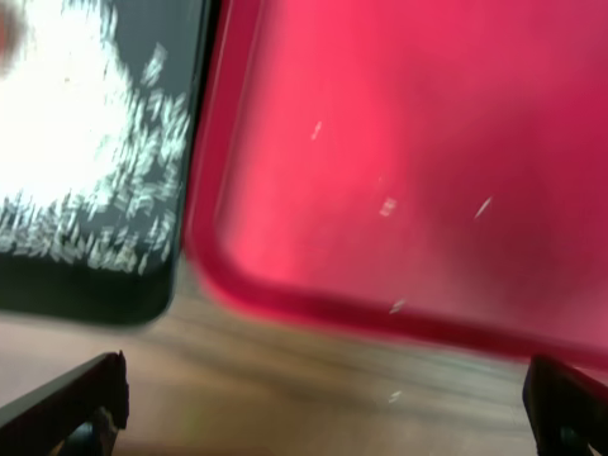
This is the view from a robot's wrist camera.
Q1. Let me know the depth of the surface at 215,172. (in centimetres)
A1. 20.2 cm.

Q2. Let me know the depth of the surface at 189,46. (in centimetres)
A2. 18.0 cm.

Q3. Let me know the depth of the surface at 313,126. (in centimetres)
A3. 19.6 cm.

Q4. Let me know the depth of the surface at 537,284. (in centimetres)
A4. 24.1 cm.

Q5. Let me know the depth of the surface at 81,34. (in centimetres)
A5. 17.6 cm.

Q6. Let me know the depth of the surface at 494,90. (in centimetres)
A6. 19.2 cm.

